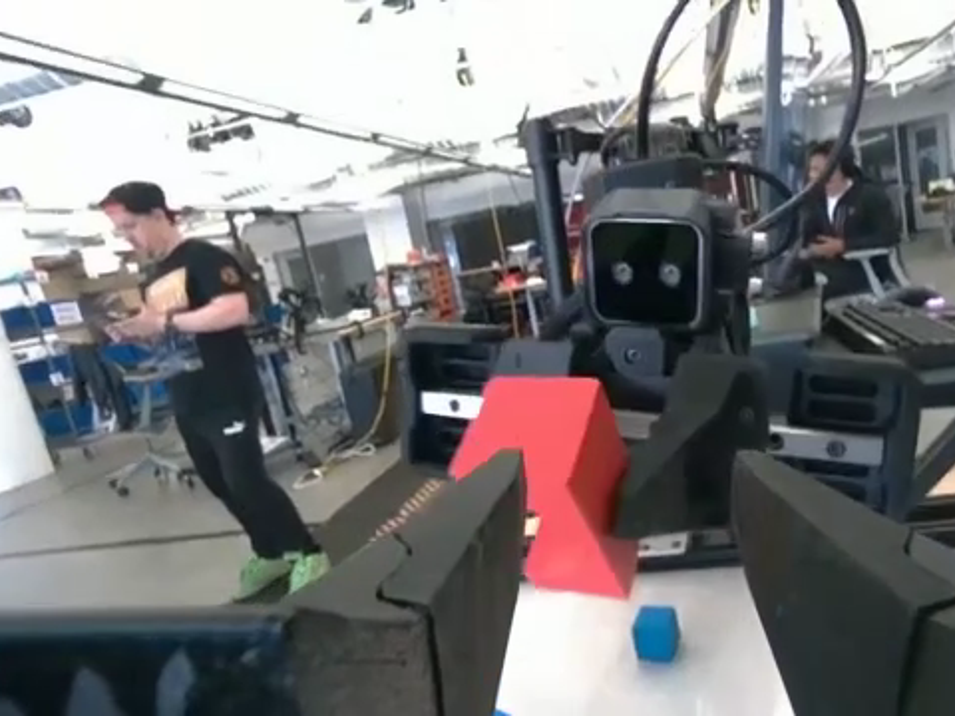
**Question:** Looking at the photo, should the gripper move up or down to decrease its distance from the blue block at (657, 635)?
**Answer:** down

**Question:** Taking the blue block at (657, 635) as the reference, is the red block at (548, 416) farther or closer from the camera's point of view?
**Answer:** closer

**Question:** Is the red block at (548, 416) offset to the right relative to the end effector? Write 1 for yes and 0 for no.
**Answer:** 0

